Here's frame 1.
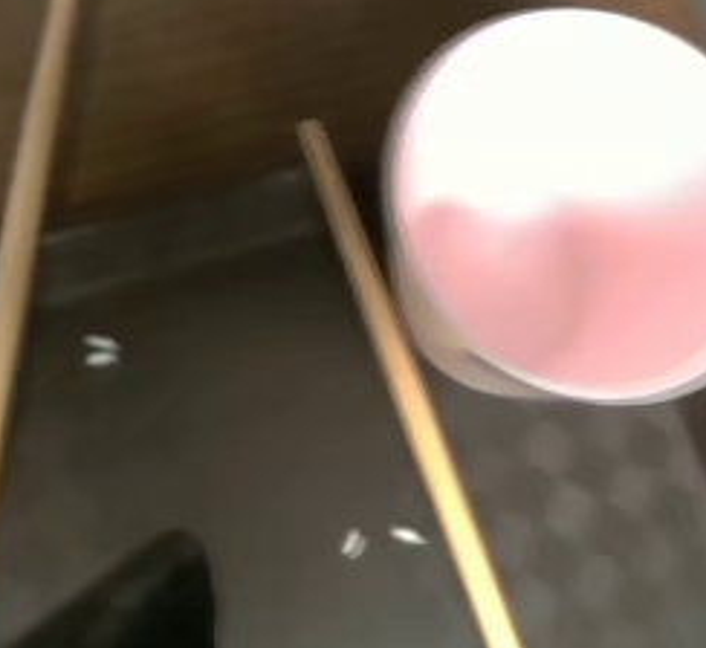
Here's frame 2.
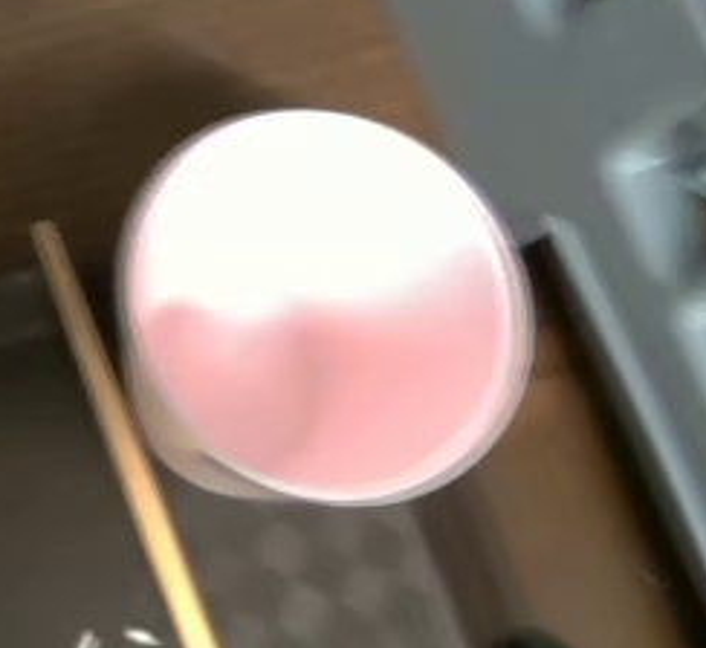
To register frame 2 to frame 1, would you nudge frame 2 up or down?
up
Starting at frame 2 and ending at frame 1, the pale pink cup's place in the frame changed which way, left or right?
right
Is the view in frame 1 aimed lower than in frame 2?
yes
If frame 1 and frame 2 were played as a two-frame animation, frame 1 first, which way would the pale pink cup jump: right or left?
left
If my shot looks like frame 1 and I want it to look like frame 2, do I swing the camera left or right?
right
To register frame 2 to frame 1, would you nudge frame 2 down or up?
up
